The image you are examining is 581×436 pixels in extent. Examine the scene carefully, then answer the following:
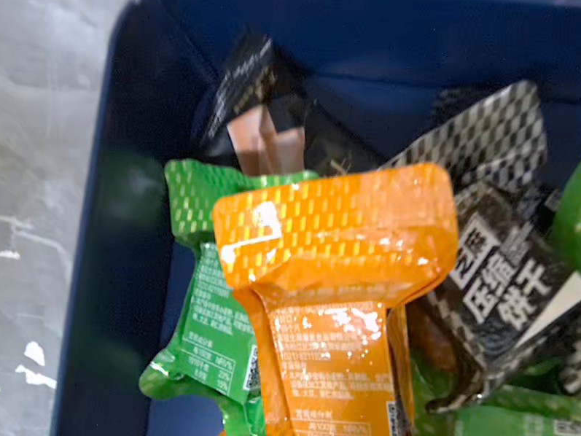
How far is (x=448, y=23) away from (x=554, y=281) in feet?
0.22

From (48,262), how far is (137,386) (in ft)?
0.22

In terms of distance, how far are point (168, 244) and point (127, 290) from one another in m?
0.03

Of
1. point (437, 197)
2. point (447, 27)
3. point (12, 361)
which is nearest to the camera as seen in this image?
point (437, 197)

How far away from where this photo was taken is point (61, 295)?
0.20 metres

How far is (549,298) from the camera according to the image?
0.383 feet

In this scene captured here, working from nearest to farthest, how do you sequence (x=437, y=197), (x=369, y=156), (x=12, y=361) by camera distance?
(x=437, y=197)
(x=369, y=156)
(x=12, y=361)

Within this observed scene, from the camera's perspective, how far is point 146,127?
0.16 metres

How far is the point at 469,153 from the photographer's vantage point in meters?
0.14

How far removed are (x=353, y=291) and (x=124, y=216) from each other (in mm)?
74

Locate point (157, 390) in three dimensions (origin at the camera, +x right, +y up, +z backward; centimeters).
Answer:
(-4.6, -5.7, -16.7)

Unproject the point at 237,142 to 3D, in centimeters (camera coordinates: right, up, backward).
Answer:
(-1.7, 2.2, -16.8)

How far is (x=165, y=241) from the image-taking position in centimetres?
17.8

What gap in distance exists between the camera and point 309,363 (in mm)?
130

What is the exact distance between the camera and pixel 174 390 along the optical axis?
166 mm

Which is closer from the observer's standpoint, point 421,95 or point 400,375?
point 400,375

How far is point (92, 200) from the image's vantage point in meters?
0.14

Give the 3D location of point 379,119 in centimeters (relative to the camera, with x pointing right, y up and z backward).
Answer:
(3.2, 3.1, -18.0)

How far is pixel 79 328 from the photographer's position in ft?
0.45

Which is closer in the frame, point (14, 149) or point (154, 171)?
point (154, 171)

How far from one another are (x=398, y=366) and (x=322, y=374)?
0.02 metres

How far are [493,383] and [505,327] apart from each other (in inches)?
0.54

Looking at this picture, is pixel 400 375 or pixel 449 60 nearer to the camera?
pixel 400 375
